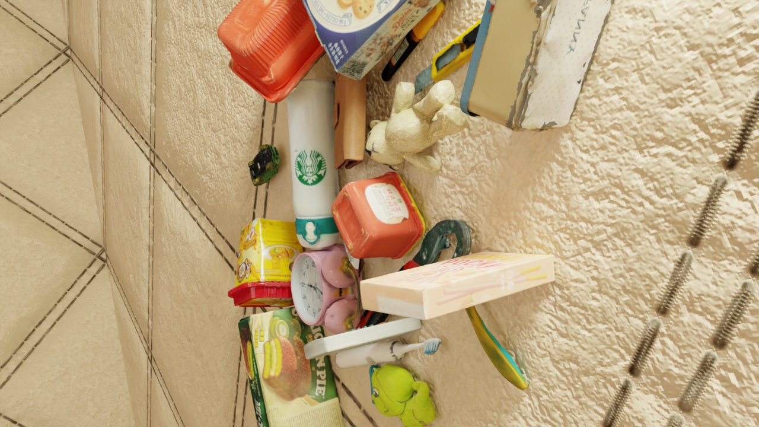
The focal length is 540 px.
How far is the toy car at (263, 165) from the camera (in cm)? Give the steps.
Edge pixels: (263, 144), (263, 184)
True size ~ 6.6 cm
Size in the image = 184 - 144 = 40 px
Depth = focal length * true size / size in the image = 540 * 6.6 / 40 = 89.1 cm
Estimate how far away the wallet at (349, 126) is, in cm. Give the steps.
Edge pixels: (348, 77), (348, 168)
True size ~ 11.1 cm
Size in the image = 168 - 77 = 91 px
Depth = focal length * true size / size in the image = 540 * 11.1 / 91 = 65.9 cm
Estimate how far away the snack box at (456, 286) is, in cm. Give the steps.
Edge pixels: (362, 306), (554, 260)
True size ~ 17.1 cm
Size in the image = sqrt((554 - 362)**2 + (306 - 260)**2) = 197 px
Depth = focal length * true size / size in the image = 540 * 17.1 / 197 = 46.9 cm
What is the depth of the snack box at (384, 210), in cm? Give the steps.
Edge pixels: (332, 215), (422, 215)
True size ~ 10.3 cm
Size in the image = 422 - 332 = 90 px
Depth = focal length * true size / size in the image = 540 * 10.3 / 90 = 61.8 cm
